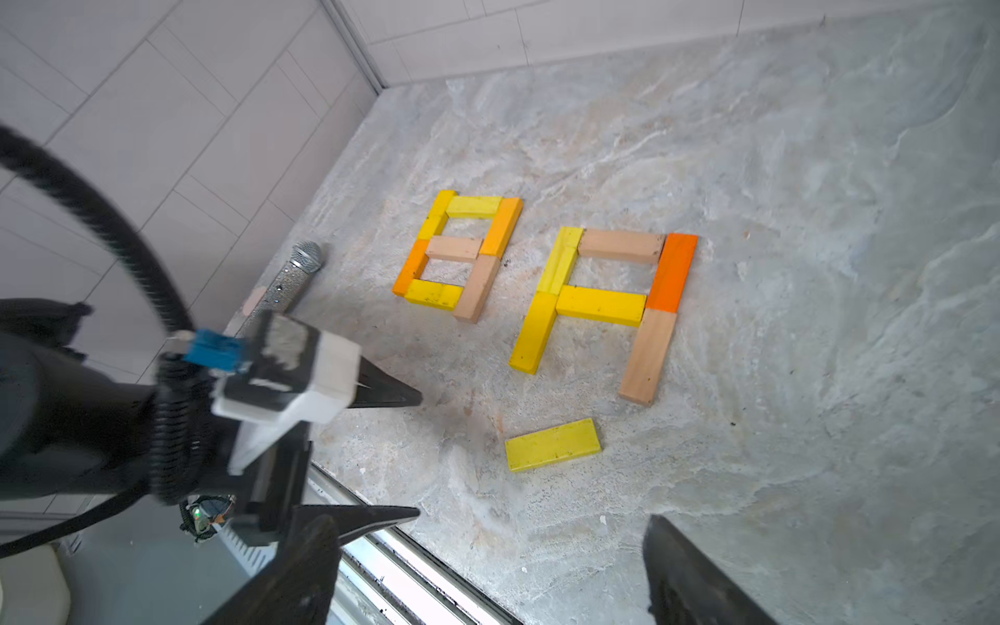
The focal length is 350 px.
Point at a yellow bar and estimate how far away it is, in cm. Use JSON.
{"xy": [567, 441], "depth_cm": 33.6}
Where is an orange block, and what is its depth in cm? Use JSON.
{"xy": [414, 265], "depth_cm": 51.4}
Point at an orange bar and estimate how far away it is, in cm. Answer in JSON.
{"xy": [678, 250], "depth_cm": 36.6}
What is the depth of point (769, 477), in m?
0.276
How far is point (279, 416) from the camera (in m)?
0.160
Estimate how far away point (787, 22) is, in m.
0.448
